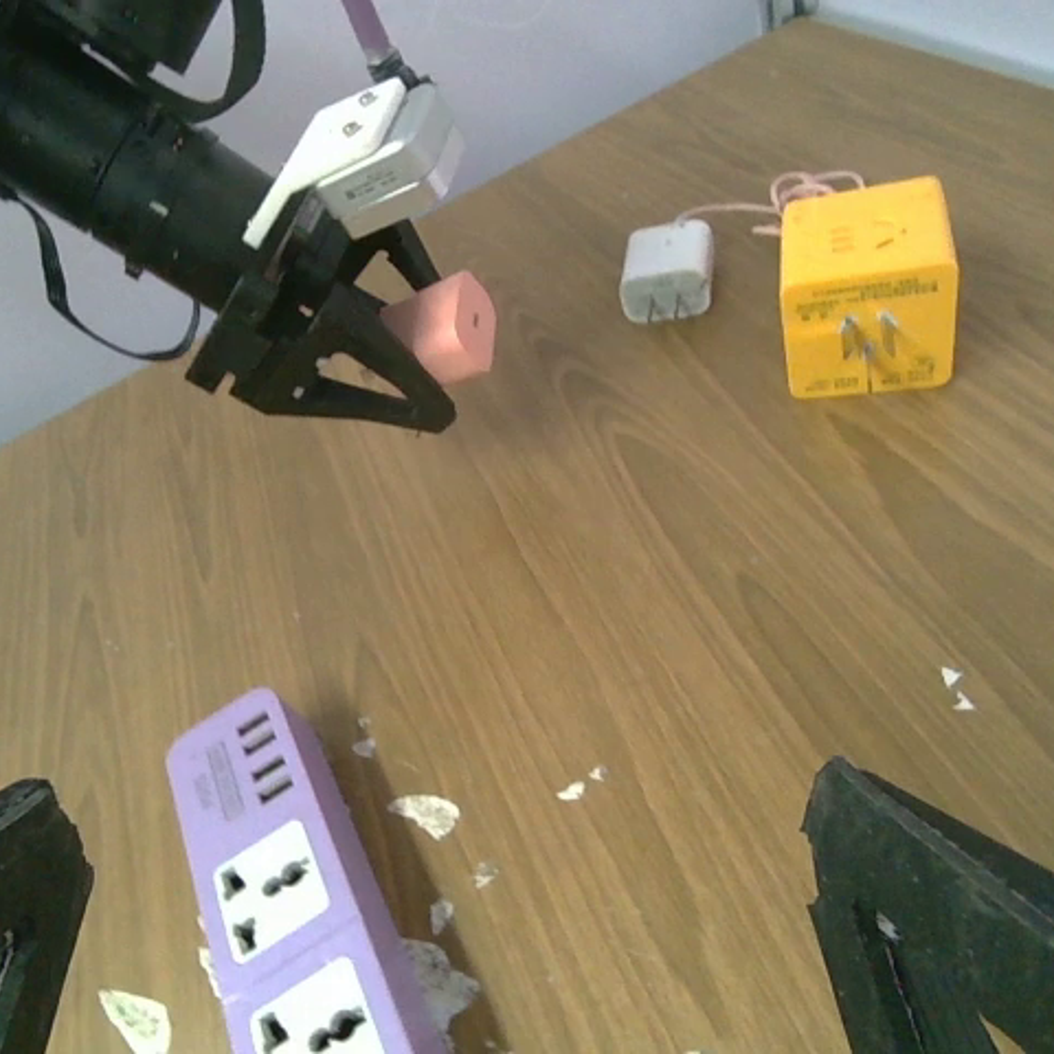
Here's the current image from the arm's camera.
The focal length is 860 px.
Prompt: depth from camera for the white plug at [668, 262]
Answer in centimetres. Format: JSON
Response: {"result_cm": 41.3}

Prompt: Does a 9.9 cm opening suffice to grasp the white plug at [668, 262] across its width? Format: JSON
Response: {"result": true}

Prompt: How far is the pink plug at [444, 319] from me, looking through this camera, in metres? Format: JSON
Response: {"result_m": 0.331}

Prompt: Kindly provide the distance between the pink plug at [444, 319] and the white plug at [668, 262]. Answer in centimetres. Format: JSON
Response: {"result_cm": 14.4}

